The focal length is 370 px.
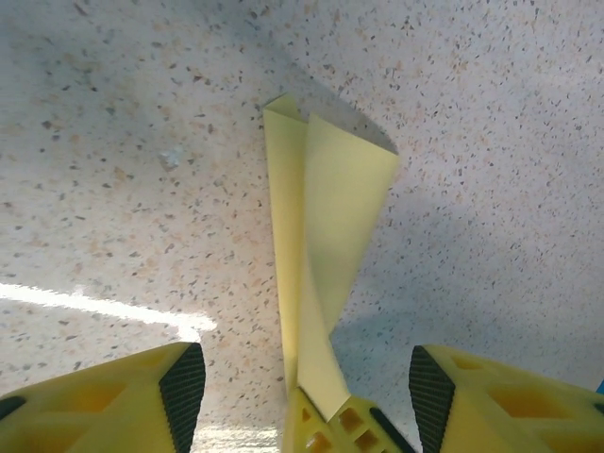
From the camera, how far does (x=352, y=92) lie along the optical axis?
0.17m

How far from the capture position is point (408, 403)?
0.942ft

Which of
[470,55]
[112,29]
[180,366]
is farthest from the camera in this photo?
[470,55]

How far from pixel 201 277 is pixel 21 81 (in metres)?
0.10

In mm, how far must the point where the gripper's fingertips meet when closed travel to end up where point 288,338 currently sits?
112

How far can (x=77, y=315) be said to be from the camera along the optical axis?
145mm

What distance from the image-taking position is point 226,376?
191mm

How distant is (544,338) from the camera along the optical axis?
1.204 feet

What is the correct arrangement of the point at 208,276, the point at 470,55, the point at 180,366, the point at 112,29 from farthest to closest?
the point at 470,55, the point at 208,276, the point at 112,29, the point at 180,366

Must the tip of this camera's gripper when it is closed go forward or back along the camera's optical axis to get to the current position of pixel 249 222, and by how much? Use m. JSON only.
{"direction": "forward", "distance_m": 0.074}

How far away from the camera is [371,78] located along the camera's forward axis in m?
0.17

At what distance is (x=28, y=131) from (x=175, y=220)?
57mm

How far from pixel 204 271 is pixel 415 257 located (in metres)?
0.13

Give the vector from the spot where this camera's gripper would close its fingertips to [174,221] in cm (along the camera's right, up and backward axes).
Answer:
(-5.4, 3.6, -5.7)

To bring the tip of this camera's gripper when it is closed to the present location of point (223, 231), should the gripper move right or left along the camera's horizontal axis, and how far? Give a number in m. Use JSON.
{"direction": "left", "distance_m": 0.036}

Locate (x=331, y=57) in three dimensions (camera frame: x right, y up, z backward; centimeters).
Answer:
(1.3, 7.3, -15.8)

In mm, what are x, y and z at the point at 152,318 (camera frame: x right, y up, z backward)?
(-66, -41, -161)

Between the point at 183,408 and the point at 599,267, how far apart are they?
439mm

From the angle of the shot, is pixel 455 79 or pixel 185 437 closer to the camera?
pixel 185 437

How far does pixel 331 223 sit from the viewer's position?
0.19 m

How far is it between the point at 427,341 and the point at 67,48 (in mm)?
266

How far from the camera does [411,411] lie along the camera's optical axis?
11.53 inches

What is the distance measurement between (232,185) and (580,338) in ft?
1.50

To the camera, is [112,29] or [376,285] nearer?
[112,29]

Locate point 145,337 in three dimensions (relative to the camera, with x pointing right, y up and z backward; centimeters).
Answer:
(-6.9, -4.9, -16.2)

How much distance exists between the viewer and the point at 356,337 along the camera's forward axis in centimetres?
22.9

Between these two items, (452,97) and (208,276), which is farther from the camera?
(452,97)
